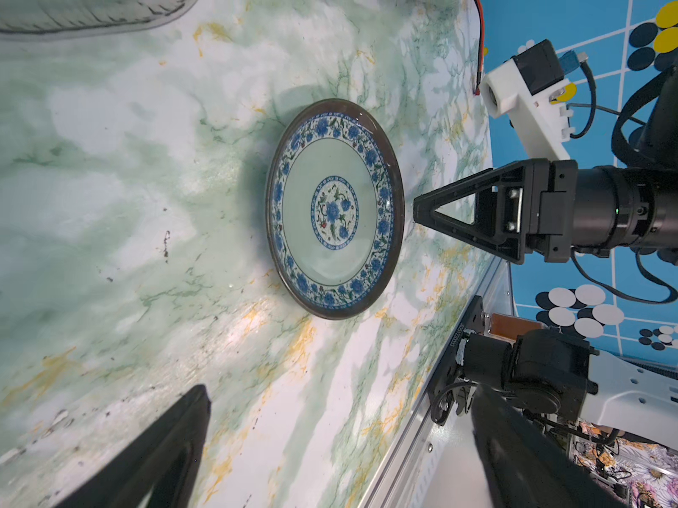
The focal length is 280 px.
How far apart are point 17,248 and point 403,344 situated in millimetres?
310

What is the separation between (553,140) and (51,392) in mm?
326

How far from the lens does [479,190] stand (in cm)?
20.8

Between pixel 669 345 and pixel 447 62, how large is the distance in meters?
0.658

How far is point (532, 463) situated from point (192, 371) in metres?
0.150

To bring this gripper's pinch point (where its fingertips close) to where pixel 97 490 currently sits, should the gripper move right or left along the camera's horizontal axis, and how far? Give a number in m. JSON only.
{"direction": "left", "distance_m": 0.047}

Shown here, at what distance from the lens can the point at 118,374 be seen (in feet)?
0.424

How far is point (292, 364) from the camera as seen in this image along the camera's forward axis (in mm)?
206

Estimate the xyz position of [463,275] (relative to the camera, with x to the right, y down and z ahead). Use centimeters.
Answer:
(20.0, 3.1, 46.3)

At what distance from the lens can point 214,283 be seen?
0.158 metres

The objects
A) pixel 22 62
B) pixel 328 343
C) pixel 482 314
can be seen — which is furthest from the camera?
pixel 482 314

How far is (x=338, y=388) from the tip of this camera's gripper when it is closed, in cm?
16.0

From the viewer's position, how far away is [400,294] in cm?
31.6

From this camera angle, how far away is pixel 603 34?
421 mm

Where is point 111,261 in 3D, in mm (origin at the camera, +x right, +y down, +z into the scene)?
(-100, 3, 123)

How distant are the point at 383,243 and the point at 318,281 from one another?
3.38 inches

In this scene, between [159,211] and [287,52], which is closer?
[159,211]

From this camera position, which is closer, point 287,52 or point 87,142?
point 87,142

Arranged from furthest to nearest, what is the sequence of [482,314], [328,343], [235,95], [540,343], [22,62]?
[482,314], [540,343], [328,343], [235,95], [22,62]

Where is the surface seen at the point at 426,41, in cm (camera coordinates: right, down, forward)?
(10.3, -23.5, 32.5)

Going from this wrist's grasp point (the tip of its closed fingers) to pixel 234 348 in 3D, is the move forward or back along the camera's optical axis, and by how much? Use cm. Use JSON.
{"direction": "forward", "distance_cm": 7.3}

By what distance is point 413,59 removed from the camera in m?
0.305

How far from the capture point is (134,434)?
13.6cm

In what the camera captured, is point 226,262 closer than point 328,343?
Yes

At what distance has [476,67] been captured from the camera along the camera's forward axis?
1.477ft

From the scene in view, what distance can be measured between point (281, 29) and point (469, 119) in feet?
1.193

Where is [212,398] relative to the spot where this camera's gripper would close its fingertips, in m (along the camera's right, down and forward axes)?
(-0.070, 0.030, 0.065)
